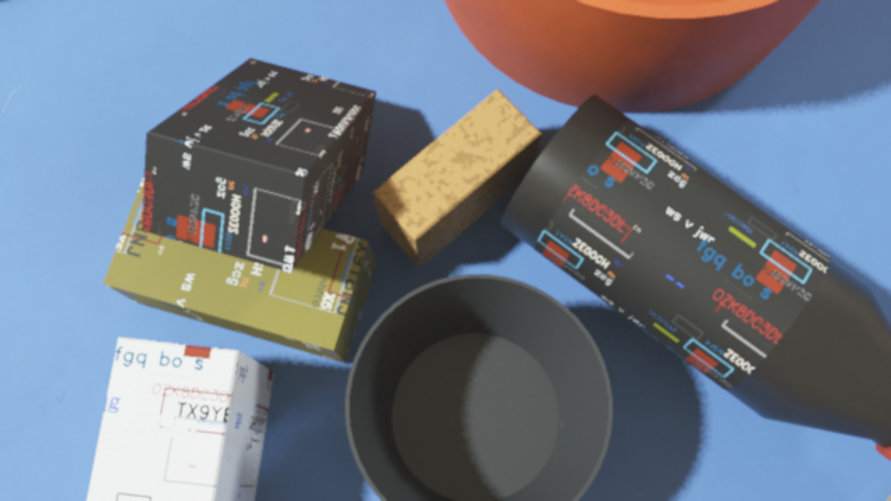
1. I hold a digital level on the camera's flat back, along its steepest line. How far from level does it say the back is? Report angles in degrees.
14 degrees
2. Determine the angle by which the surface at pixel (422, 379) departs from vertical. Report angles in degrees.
90 degrees
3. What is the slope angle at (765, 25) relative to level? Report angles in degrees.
89 degrees
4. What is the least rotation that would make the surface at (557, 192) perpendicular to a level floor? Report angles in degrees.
58 degrees
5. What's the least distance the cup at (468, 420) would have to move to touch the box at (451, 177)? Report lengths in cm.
2.1 centimetres
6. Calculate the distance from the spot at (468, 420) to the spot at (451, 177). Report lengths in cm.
8.9 centimetres
